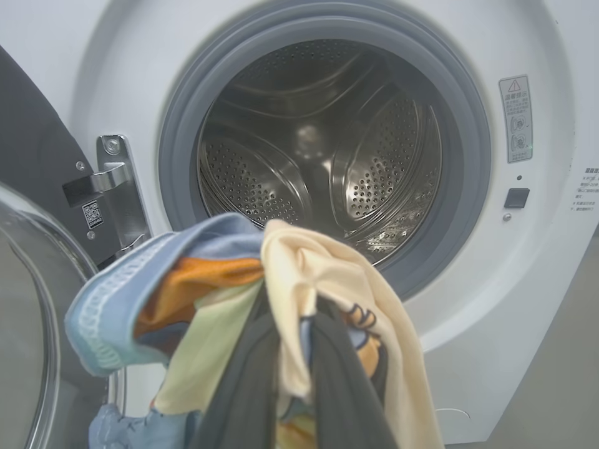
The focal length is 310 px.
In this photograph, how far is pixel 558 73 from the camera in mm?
254

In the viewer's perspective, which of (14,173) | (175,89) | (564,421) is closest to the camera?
(14,173)

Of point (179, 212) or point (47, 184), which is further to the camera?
point (179, 212)

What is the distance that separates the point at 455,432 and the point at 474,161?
43.2cm

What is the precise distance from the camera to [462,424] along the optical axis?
1.527ft

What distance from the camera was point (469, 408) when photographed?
1.469ft

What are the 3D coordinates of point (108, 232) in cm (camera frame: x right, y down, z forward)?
(-17.1, 0.7, 27.2)

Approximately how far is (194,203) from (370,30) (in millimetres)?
232

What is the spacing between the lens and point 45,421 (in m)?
0.23

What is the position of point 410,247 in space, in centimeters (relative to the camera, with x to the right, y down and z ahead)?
(14.1, 3.0, 39.2)

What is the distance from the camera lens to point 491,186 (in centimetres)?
31.4

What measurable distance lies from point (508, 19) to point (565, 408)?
27.90 inches

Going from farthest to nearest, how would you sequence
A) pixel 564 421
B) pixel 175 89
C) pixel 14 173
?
pixel 564 421
pixel 175 89
pixel 14 173

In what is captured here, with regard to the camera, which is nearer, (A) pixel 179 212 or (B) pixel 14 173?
(B) pixel 14 173

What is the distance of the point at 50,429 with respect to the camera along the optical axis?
224 millimetres

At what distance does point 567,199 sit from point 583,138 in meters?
0.06

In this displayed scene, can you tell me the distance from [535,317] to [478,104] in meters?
0.28

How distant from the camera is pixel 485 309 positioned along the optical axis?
36.6cm

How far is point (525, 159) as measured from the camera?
301 mm

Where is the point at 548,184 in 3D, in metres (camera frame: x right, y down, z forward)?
(0.255, -0.041, 0.306)

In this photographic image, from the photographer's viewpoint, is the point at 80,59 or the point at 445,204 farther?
the point at 445,204

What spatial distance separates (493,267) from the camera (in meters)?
0.36

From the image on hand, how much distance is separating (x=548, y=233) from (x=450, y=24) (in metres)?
0.24
